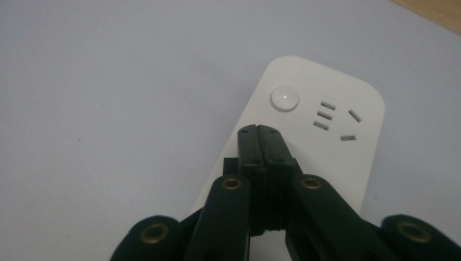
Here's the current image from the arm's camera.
From where this photo was taken, how far away is the round button?
Answer:
12.5 cm.
Is the round button more than 2.8 cm in width? Write 1 for yes and 0 for no.
Answer:
0
